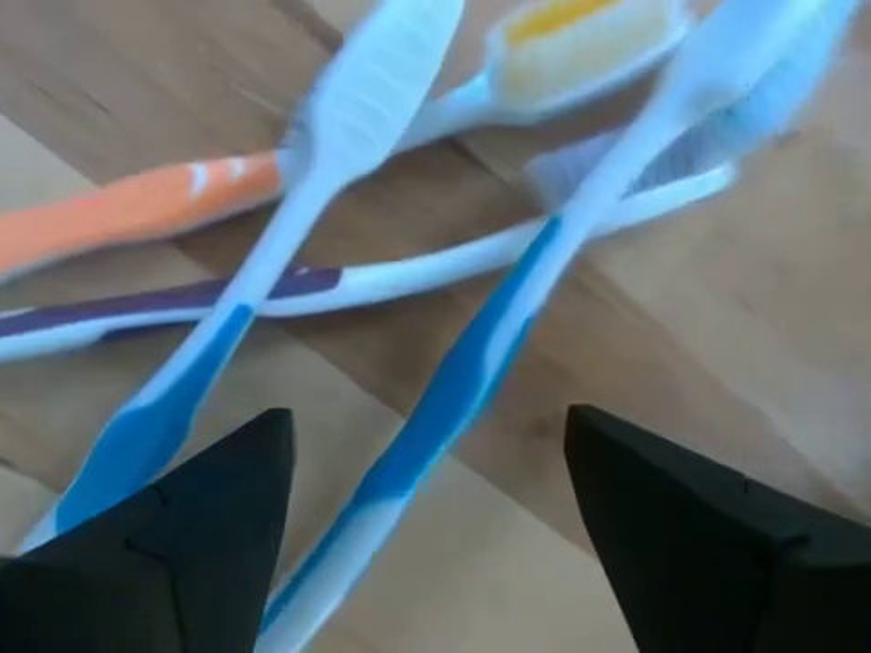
(1) do i go right to grab the blue-bristled toothbrush at (374,82)?
Solution: no
(2) Homework: in the wrist camera image, how far above or below the gripper axis is the blue-bristled toothbrush at (374,82)?
Solution: 0.059 m up
(3) Give me the range from the camera to the blue-bristled toothbrush at (374,82).
Solution: roughly 0.082 m
